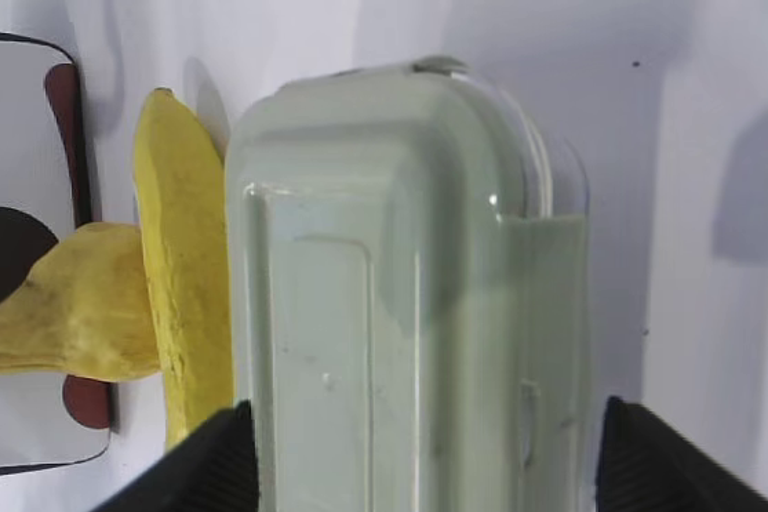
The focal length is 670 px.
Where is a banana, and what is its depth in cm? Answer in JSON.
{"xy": [76, 318], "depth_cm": 29.0}
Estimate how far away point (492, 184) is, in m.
0.13
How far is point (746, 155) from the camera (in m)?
0.15
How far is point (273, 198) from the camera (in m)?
0.17
